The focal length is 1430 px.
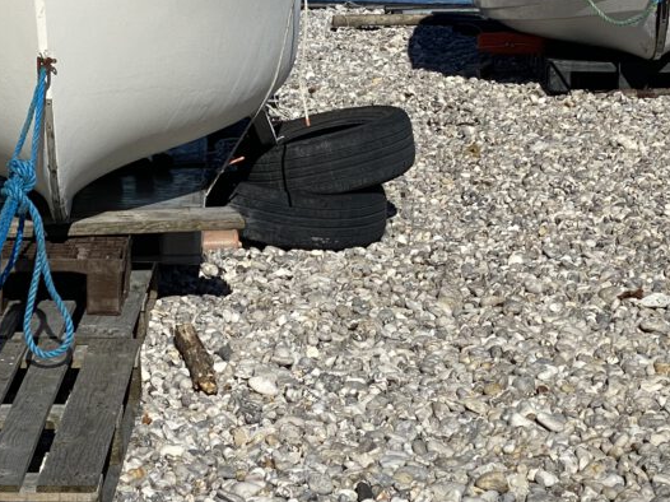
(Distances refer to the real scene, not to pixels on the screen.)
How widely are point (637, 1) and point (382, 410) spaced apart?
18.9 ft

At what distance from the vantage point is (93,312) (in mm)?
6056

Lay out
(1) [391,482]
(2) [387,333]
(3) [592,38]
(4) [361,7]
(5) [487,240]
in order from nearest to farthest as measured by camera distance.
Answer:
1. (1) [391,482]
2. (2) [387,333]
3. (5) [487,240]
4. (3) [592,38]
5. (4) [361,7]

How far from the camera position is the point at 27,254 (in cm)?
625

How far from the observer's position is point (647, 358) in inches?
243

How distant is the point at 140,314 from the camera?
6.15 metres

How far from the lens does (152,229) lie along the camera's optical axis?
251 inches

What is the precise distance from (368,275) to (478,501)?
92.6 inches

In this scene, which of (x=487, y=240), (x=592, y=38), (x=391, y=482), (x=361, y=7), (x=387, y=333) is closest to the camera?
(x=391, y=482)

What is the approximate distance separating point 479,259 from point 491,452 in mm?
2216

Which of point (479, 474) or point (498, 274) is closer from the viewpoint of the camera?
point (479, 474)

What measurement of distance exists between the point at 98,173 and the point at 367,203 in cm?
168

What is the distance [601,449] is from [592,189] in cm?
341

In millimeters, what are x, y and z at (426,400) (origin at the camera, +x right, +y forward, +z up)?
(361, 5756, -596)

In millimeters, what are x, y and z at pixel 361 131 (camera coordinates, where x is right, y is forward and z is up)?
(138, 7531, 629)

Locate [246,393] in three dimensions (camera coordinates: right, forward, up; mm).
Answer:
(-360, 5806, -575)

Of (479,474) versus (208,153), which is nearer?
(479,474)

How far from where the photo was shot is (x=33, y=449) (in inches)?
186

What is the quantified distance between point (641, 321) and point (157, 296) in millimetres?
2250

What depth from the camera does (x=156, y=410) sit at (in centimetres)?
561

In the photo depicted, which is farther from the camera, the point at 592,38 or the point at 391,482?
the point at 592,38

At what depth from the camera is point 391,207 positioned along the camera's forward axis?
8266 millimetres

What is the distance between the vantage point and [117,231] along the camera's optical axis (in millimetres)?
6355
